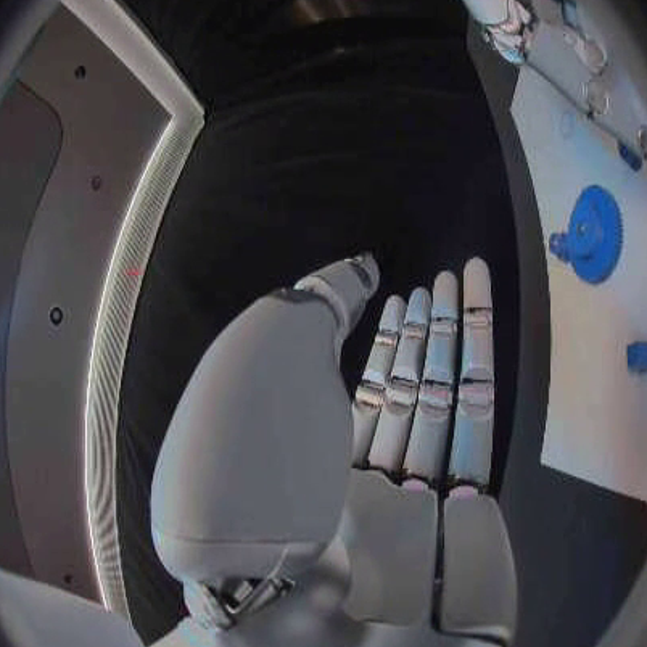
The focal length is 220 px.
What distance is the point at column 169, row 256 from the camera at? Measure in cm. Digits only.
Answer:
85.2
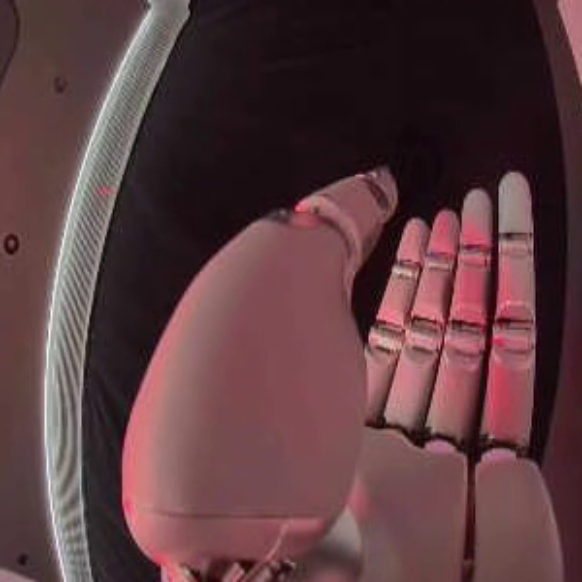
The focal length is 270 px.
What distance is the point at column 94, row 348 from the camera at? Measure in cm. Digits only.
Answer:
102.3
